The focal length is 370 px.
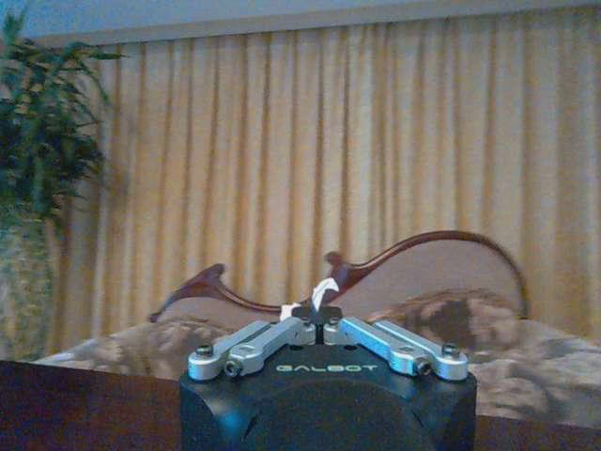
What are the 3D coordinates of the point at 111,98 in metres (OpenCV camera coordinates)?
(-1.285, -0.900, 2.524)

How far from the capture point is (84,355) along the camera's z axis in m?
1.309

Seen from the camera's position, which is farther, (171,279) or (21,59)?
(171,279)

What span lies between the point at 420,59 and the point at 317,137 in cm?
76.6

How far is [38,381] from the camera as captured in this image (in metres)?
0.520

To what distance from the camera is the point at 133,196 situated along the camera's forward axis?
2.478 m

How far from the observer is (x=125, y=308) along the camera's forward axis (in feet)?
7.951

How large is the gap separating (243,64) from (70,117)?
1.073 meters

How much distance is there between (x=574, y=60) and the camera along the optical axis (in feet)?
6.681

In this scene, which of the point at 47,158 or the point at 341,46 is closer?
the point at 47,158

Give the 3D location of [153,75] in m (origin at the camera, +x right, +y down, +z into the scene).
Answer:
(-0.979, -1.042, 2.493)

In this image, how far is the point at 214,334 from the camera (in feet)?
4.982

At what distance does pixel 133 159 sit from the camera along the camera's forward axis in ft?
8.170

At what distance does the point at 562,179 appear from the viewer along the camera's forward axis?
2008 mm

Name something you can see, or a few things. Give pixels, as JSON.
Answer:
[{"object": "small white crumpled scrap", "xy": [322, 291]}]

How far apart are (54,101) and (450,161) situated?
7.188ft

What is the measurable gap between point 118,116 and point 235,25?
3.315 feet
